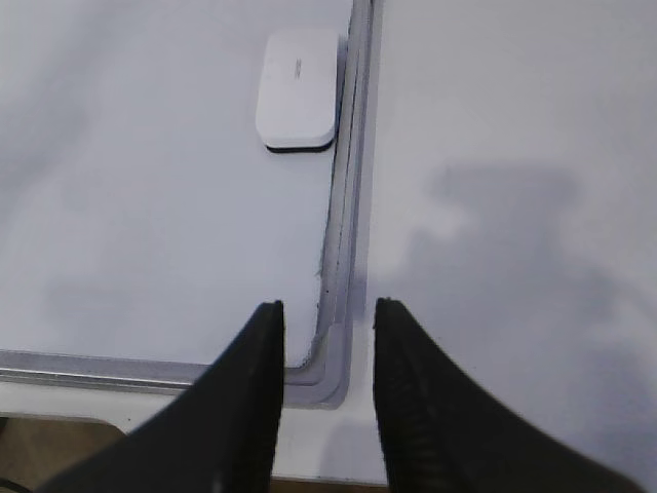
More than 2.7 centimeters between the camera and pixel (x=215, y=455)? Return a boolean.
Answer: True
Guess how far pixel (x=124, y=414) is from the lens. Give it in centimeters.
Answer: 30.1 centimeters
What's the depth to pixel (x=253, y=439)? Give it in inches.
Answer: 3.1 inches
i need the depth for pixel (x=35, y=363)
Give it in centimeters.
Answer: 31.4 centimeters
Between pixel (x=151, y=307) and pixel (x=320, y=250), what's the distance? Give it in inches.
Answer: 4.7 inches
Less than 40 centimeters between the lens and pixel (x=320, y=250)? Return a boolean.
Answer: True
